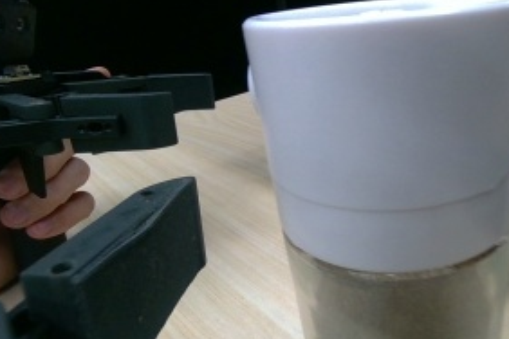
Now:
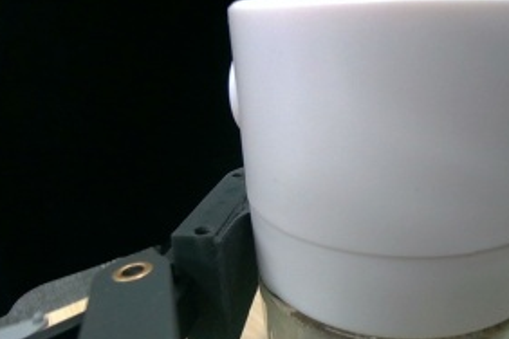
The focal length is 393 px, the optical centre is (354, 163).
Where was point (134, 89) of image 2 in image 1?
[126, 13]
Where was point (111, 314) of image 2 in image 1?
moved
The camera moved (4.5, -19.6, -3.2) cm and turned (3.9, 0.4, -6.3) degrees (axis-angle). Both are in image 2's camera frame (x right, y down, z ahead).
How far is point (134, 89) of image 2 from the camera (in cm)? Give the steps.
In image 1: (126, 13)
Lens distortion: small
Corrected for the turn = (126, 13) rotated by (-3.9, -0.4, 6.3) degrees = (144, 19)
Shift in y = 19 - 89 = -70 px
Pixels from centre = 19 - 163 = -144 px
Depth = (focal length * move down - pixels from centre * move ahead) / shift = (393 * (-19.6) - (-144) * (-3.2)) / (-70) = (-7702.8 - 460.8) / (-70) = -8163.6 / (-70) = 116.6 cm
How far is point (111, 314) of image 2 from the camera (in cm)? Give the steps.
In image 1: it moved, so can't triangulate
Depth ≈ 5.8 cm
